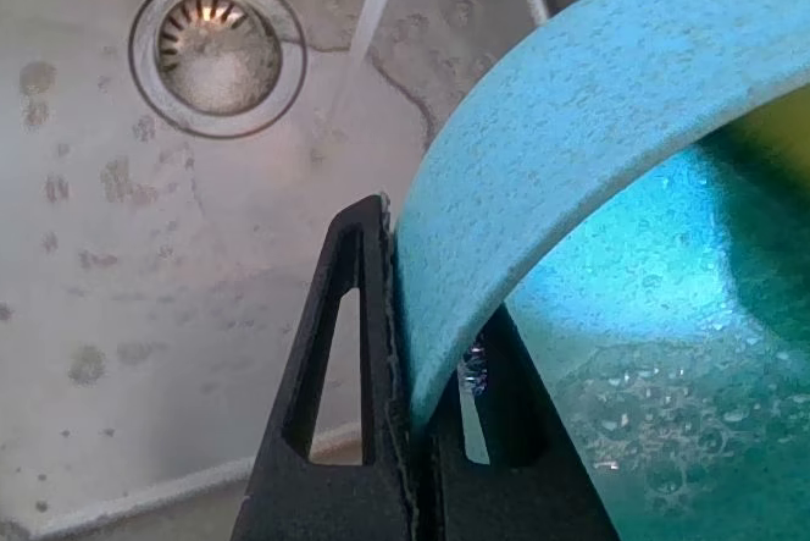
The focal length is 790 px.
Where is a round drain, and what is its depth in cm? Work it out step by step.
Position in the image: (217, 58)
Edges: (129, 54), (304, 54)
Size in pixels = 304 - 129 = 175 px
Real size: about 11.3 cm
Depth = focal length * real size / size in pixels = 790 * 11.3 / 175 = 51.0 cm
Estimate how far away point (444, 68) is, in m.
0.548
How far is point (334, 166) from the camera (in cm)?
52.3
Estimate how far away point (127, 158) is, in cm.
49.5
